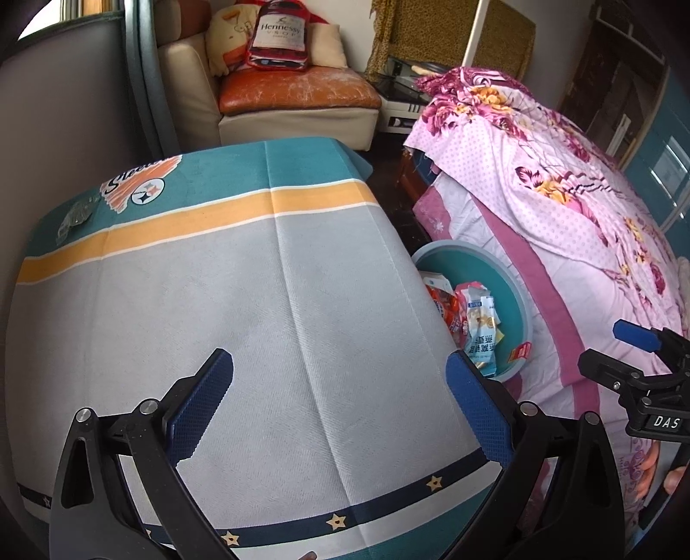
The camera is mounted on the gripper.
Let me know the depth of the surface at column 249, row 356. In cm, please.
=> 21.5 cm
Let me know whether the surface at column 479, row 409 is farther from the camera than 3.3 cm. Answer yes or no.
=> yes
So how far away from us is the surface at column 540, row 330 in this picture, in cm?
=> 39.3 cm
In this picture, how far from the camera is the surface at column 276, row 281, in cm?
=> 25.7 cm
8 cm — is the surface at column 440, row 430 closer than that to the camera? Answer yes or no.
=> no
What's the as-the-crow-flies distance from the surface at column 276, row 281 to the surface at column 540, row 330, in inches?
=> 18.9 in
